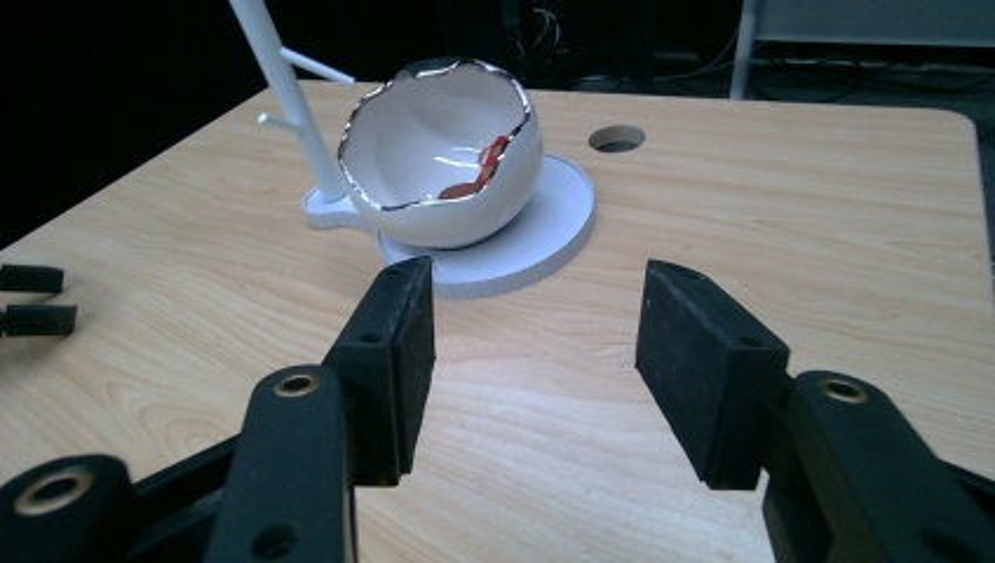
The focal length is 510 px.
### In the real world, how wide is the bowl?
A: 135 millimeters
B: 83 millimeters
A

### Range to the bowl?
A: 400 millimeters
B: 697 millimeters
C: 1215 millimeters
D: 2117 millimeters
A

